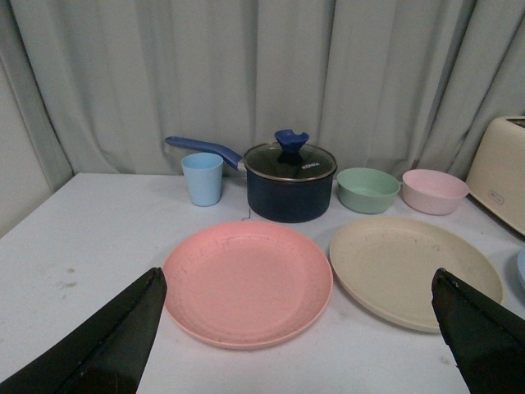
Query: I need the offset from my fingertips to the pink plate at (x=245, y=283) along my own left/right, up/down and forward/back axes.
Result: 1.2 inches to the left, 10.0 inches down, 10.1 inches forward.
Query: State the lateral offset of the cream plate at (x=410, y=267) with respect to the gripper tips.
Result: 8.2 inches to the right.
Query: How far forward must the end effector still travel before its fingertips draw even with the cream plate at (x=410, y=267)?
Result: 11.4 inches.
